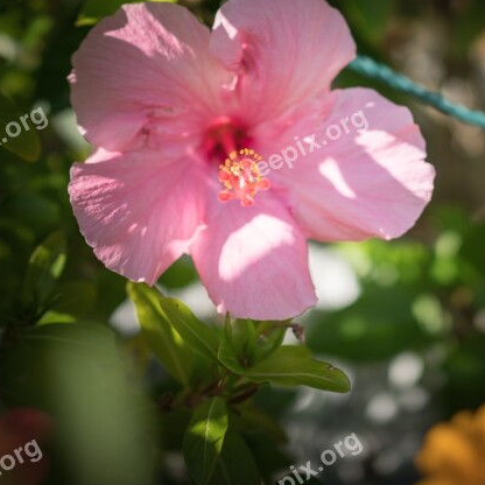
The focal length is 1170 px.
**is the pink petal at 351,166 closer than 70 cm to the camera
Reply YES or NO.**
YES.

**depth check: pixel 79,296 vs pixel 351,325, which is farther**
Pixel 351,325.

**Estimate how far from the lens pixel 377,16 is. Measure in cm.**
~41.8 cm.

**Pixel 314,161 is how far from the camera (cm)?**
~32.0 cm.

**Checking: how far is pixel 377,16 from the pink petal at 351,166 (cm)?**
~11.8 cm.

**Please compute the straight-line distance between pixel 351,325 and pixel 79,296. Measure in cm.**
~13.2 cm.

